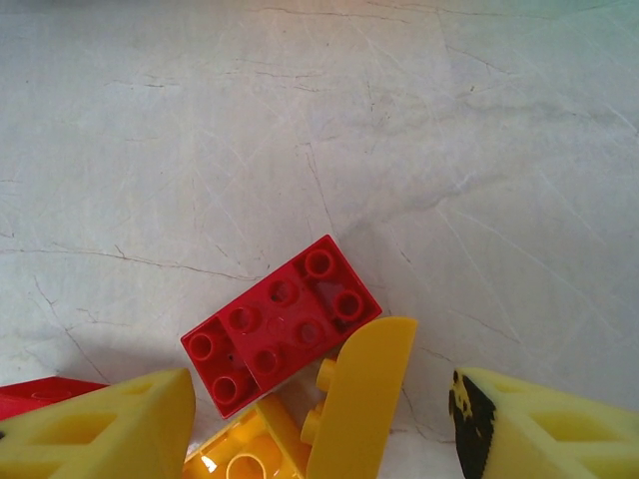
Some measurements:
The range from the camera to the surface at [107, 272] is 0.17 m.
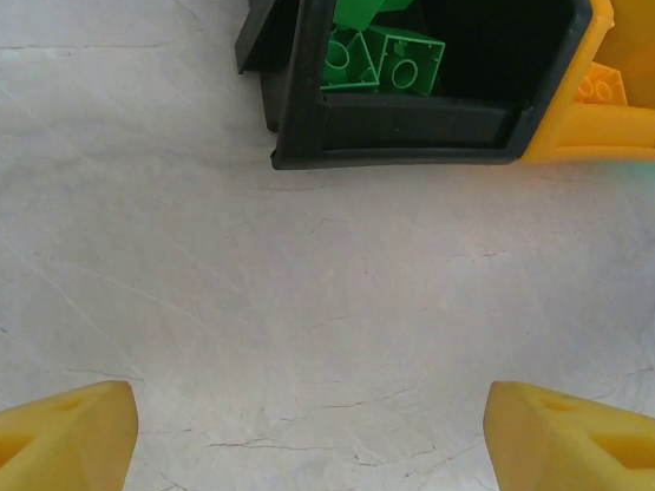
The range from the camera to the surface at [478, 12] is 0.22 m.
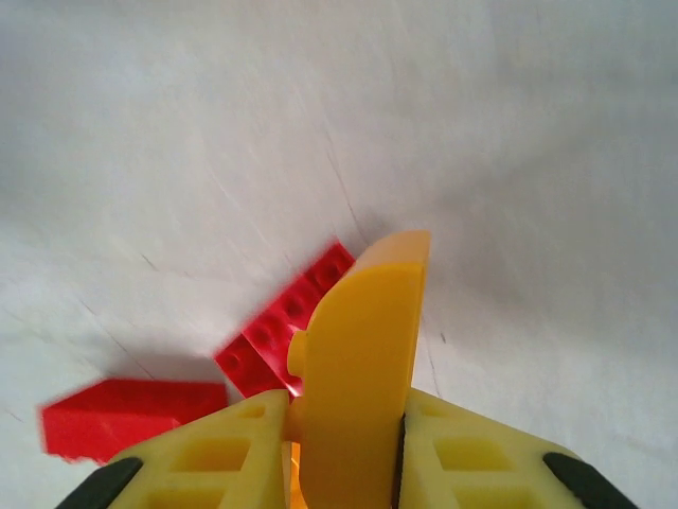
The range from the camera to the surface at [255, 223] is 0.16 m.
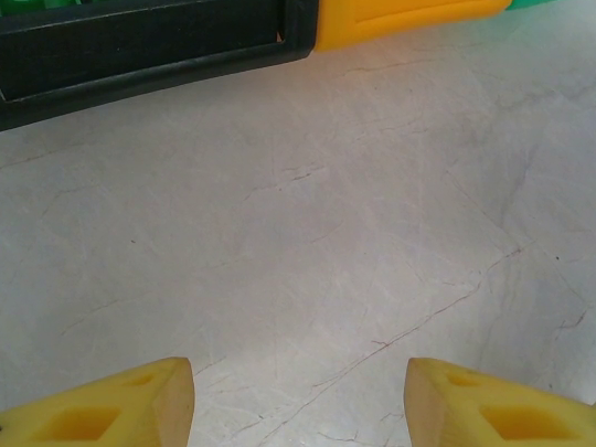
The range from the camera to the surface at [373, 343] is 0.18 m.
